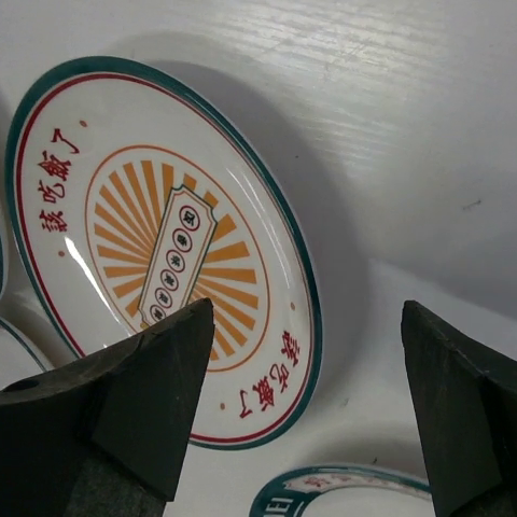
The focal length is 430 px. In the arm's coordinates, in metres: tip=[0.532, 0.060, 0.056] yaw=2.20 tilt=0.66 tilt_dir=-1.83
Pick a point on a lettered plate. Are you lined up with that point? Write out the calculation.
Lettered plate: pixel (2, 355)
Going straight down, the gripper lands at: (322, 293)
Error right in the image ≈ -0.313 m
Error up in the image ≈ -0.137 m
Image right, in the arm's axes = (cos(yaw), sin(yaw)) = (cos(2.20), sin(2.20)) = (-0.589, 0.808)
Image up, in the arm's axes = (-sin(yaw), cos(yaw)) = (-0.808, -0.589)
Move = error right × image right + error up × image up = -0.313 × (-0.589, 0.808) + (-0.137) × (-0.808, -0.589) = (0.295, -0.172) m
New position = tip + move = (0.532, 0.060) + (0.295, -0.172) = (0.827, -0.112) m
Length of the move = √(0.295² + (-0.172)²) = 0.341 m
Lined up (within 0.02 m)? 0.341 ≥ 0.02, so no
